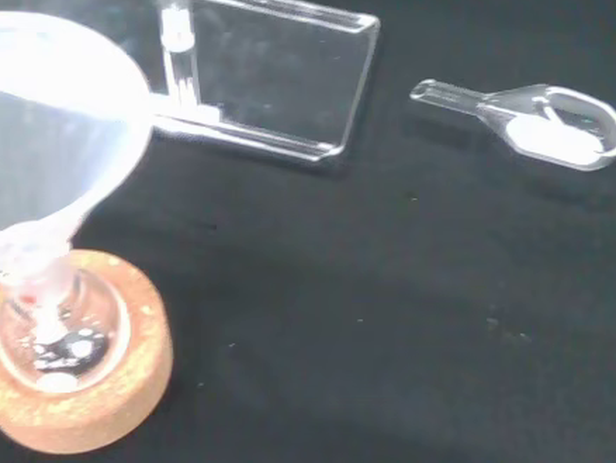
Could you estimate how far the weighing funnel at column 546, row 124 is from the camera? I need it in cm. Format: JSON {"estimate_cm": 43.9}
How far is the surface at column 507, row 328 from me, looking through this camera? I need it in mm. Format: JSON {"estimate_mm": 385}
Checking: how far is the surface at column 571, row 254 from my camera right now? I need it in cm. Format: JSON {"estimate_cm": 40.8}
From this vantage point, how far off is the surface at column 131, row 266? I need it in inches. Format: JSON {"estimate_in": 14.3}
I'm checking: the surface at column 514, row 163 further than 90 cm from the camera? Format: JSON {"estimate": false}
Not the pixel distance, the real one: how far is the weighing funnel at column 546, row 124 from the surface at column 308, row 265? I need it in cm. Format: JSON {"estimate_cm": 14.5}
